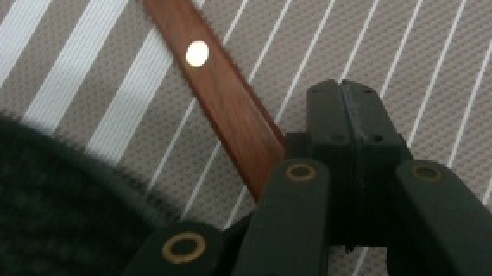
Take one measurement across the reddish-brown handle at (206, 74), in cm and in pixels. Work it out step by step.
True span ~ 1.4 cm
Edge pixels: (190, 84), (230, 61)
Span in pixels = sqrt((230 - 190)**2 + (84 - 61)**2) = 46 px
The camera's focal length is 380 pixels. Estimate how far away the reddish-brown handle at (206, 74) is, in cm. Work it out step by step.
Distance from the camera = focal length * true span / span in pixels = 380 * 1.4 / 46 = 11.6 cm
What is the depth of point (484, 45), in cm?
11.8
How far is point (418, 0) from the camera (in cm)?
12.1
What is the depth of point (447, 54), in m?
0.117
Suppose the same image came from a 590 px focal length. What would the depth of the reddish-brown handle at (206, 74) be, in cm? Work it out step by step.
Distance from the camera = focal length * true span / span in pixels = 590 * 1.4 / 46 = 18.0 cm
